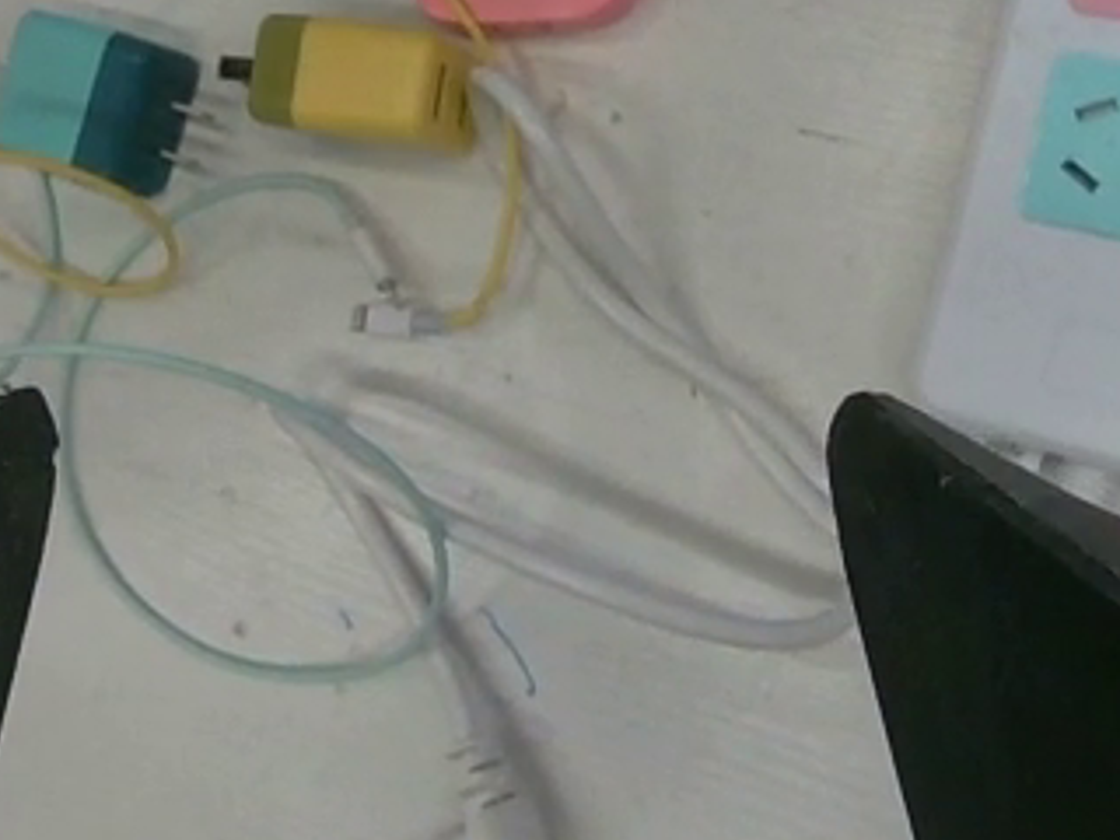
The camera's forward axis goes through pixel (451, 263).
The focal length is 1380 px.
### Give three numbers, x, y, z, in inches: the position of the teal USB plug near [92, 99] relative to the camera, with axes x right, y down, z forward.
-3.7, -1.7, 14.1

